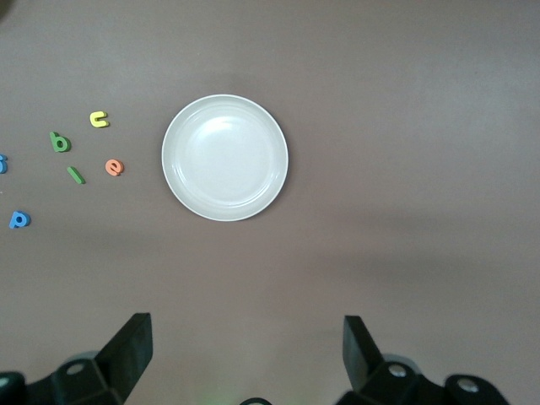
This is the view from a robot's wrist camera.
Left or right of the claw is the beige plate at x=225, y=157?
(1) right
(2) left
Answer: (2)
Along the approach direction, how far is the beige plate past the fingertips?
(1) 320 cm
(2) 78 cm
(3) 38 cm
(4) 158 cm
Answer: (3)
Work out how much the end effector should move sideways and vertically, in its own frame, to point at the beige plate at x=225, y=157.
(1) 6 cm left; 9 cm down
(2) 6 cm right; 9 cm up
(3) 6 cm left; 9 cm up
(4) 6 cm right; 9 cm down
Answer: (3)
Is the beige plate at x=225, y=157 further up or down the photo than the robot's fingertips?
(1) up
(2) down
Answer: (1)
